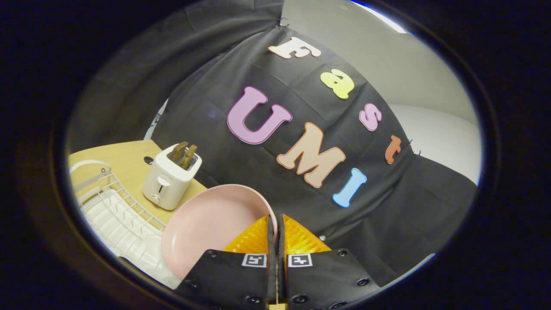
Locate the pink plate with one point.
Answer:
(206, 228)

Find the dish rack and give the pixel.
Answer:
(125, 219)

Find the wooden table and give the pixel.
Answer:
[125,159]

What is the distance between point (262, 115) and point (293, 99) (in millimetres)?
203

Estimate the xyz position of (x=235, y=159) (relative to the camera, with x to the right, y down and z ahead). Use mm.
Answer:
(-222, -5, 709)

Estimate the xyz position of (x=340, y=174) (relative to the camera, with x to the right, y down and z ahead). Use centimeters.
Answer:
(37.5, 9.6, 79.6)

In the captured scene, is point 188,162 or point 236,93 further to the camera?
point 236,93

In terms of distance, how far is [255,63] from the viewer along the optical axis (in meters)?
0.647

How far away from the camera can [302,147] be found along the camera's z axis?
29.21 inches

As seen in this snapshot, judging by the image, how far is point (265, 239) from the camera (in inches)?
3.54

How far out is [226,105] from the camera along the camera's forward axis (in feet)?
2.158

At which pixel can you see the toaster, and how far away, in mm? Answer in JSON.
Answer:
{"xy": [170, 181], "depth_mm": 278}

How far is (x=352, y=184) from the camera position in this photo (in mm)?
816

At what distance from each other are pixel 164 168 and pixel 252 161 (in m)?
0.478

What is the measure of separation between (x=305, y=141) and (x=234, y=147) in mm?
378

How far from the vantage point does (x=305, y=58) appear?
2.236 ft

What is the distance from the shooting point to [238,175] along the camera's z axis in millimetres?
722

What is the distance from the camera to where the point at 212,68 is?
1.946ft

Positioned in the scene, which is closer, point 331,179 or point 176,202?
point 176,202

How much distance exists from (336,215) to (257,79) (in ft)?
3.511
